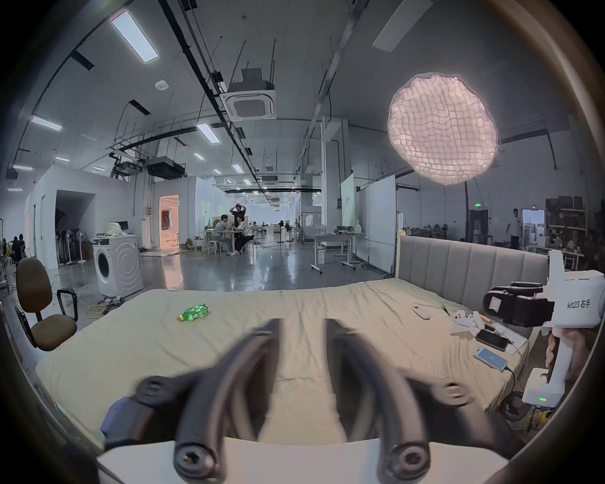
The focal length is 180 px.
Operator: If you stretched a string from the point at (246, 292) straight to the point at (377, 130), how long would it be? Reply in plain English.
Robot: The point at (246, 292) and the point at (377, 130) are 8.226 m apart.
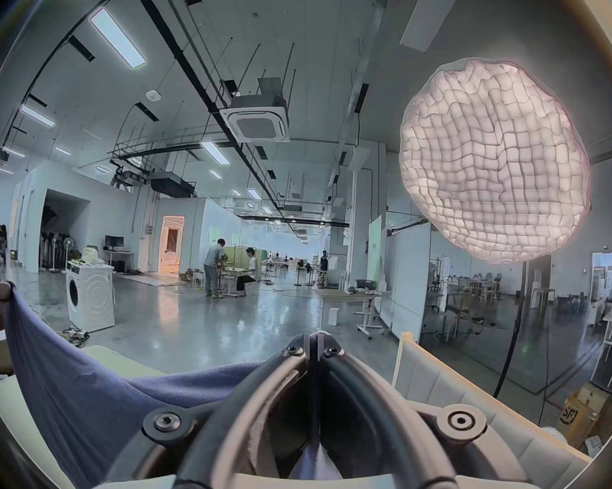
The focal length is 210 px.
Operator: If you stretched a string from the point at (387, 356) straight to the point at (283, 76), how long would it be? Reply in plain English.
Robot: The point at (387, 356) and the point at (283, 76) are 5.789 m apart.
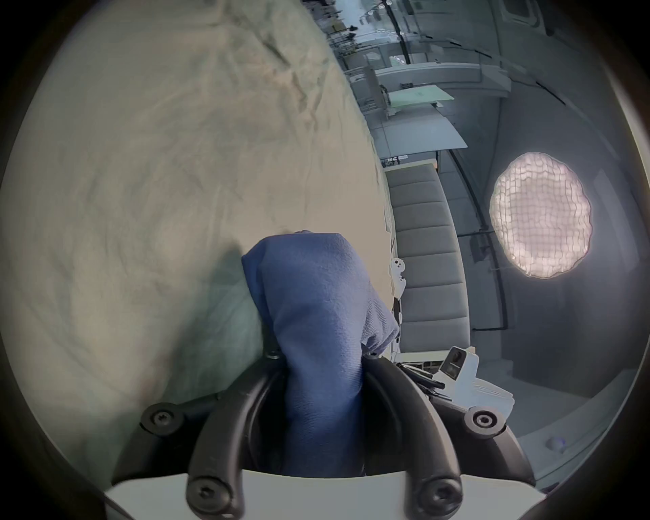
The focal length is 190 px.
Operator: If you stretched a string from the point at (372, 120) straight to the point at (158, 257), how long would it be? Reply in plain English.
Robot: The point at (372, 120) and the point at (158, 257) are 4.326 m apart.
